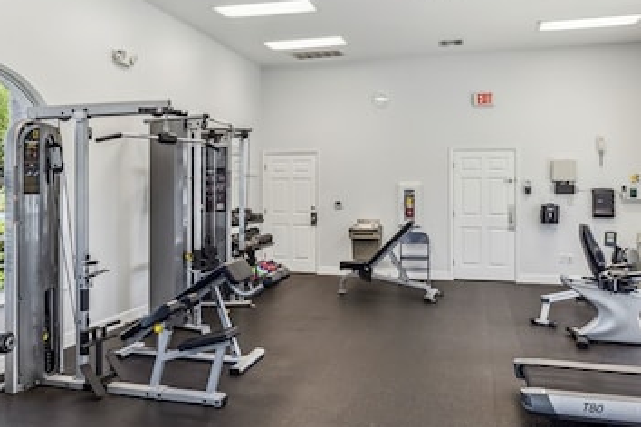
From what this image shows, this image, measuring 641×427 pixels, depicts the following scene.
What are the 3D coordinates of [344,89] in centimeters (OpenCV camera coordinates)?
(36, -193, 933)

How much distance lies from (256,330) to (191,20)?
11.9 feet

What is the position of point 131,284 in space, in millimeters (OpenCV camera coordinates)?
(-1909, 715, 5995)

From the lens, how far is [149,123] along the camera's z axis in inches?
238

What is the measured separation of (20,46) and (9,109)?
1.80ft

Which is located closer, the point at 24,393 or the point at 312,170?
the point at 24,393

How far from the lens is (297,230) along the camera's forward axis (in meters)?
9.58

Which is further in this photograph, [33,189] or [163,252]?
[163,252]

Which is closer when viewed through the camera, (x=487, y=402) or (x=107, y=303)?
(x=487, y=402)

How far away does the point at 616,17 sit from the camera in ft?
23.1

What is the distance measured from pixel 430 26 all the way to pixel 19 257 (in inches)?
211

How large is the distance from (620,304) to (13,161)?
5.16 m

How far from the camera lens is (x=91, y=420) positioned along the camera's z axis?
11.8 ft

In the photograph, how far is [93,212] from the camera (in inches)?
209

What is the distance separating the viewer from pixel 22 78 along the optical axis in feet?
14.6

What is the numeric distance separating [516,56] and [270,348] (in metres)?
5.80

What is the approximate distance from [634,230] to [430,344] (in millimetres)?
4477

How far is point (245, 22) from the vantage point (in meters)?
6.98

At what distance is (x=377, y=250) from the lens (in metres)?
8.59

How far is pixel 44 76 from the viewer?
4.67m

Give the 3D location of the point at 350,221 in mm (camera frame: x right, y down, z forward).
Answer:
(443, 116, 9399)

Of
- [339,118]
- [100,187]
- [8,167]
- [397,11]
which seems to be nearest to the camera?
[8,167]

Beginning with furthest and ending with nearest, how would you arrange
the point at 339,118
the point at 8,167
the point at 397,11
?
the point at 339,118 → the point at 397,11 → the point at 8,167
